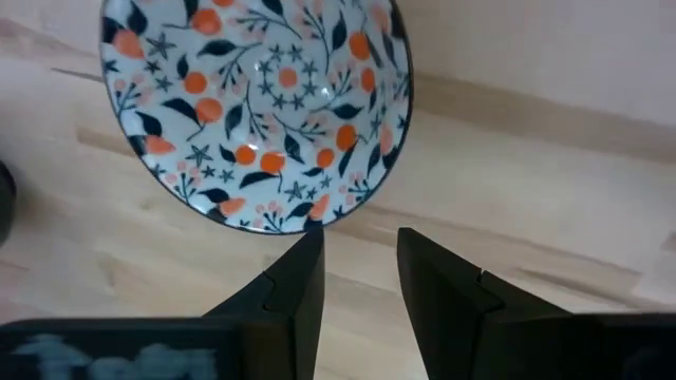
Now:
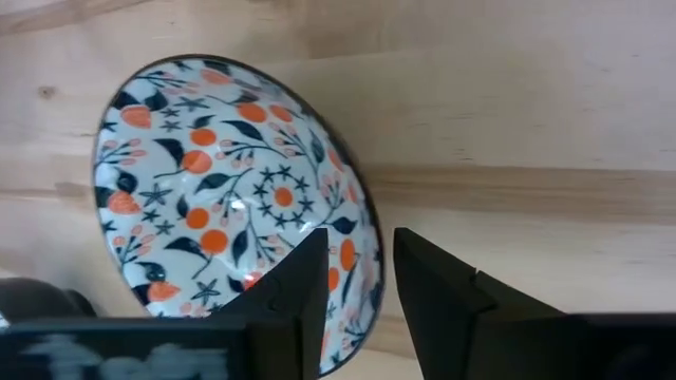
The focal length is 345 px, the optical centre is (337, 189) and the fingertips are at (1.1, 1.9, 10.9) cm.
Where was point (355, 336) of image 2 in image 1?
[360, 192]
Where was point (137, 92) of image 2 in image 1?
out of view
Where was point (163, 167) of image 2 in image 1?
[173, 16]
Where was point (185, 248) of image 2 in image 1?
[180, 110]
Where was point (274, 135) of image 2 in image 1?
[296, 12]
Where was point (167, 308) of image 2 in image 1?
[162, 162]
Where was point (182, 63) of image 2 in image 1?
out of view
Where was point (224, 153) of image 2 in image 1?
[237, 20]
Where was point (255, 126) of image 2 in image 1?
out of view
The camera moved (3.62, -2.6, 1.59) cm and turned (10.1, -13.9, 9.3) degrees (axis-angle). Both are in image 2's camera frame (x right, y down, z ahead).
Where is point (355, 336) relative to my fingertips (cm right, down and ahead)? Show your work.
In image 1: (360, 192)
Lens distortion: small
With the camera's turn undone = (360, 192) rotated by (-10.1, 13.9, -9.3) degrees = (454, 244)
Parallax in x = 454 - 355 = 99 px
Pixels from centre = 454 - 337 = 117 px
Depth = (focal length * move right - pixels from centre * move ahead) / parallax = (345 * 3.62 - 117 * 1.59) / 99 = (1248.9 - 186.03) / 99 = 1062.87 / 99 = 10.7 cm
Right of the camera = (x - centre x) * depth / focal length = (355 - 337) * 10.7 / 345 = 0.6 cm
Down from the camera = (y - centre y) * depth / focal length = (336 - 189) * 10.7 / 345 = 4.6 cm
From the fingertips = (right, down, depth) - fingertips = (0.6, 4.6, 10.7) - (1.1, 1.9, 10.9) = (-0.5, 2.7, -0.2) cm
Between the fingers? no
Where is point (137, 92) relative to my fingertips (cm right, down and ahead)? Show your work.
In image 1: out of view, so can't triangulate
Depth by eye ~ 11.5 cm
Right of the camera = (x - centre x) * depth / focal length = (137 - 337) * 11.5 / 345 = -6.7 cm
Down from the camera = (y - centre y) * depth / focal length = (92 - 189) * 11.5 / 345 = -3.2 cm
From the fingertips = (right, down, depth) - fingertips = (-6.7, -3.2, 11.5) - (1.1, 1.9, 10.9) = (-7.8, -5.1, 0.6) cm
Between the fingers? no
